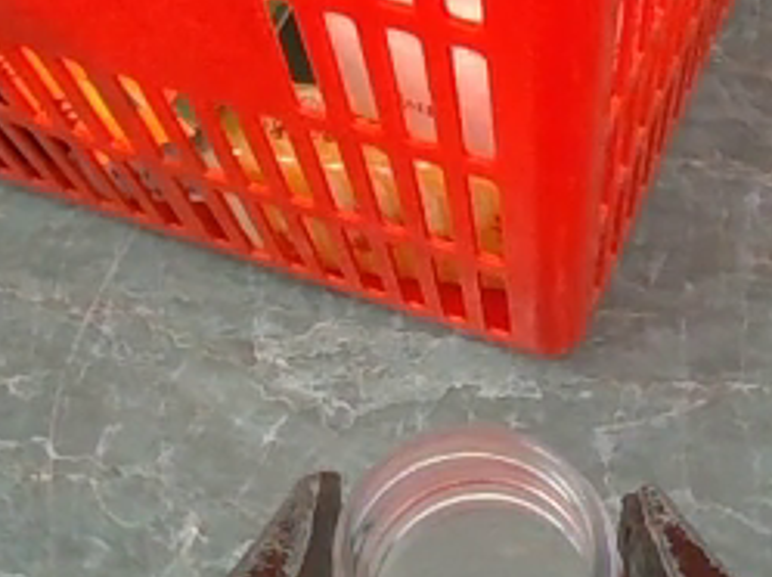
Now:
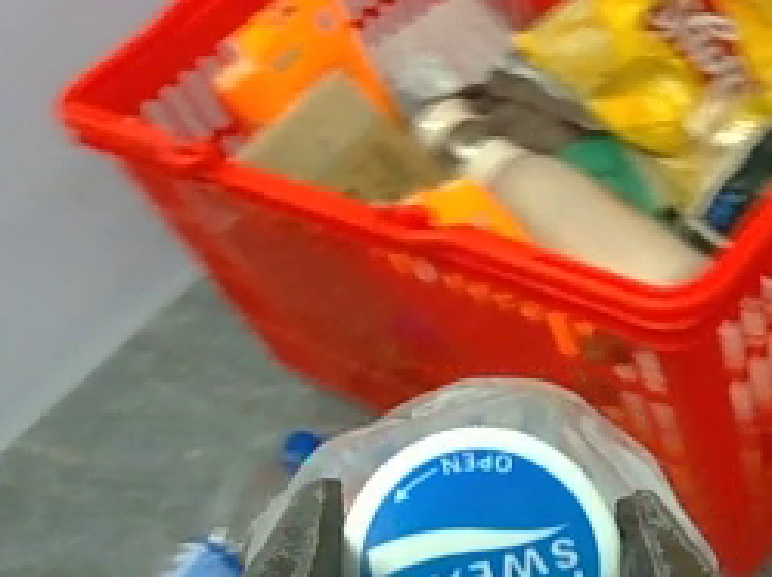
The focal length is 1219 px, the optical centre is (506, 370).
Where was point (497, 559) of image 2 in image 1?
out of view
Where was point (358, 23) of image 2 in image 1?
out of view
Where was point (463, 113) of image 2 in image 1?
out of view
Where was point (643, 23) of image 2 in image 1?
out of view
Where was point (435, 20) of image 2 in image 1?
out of view
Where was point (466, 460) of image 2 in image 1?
moved
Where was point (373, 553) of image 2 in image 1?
moved
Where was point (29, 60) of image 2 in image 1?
out of view
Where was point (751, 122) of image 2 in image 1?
out of view
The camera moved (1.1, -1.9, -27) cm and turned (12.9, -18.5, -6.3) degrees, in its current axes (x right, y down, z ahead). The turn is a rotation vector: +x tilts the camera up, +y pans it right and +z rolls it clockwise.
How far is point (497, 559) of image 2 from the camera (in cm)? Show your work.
In image 1: out of view, so can't triangulate
Depth ≈ 12.7 cm
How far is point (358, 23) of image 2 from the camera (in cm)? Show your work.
In image 1: out of view, so can't triangulate
Depth ≈ 82.1 cm
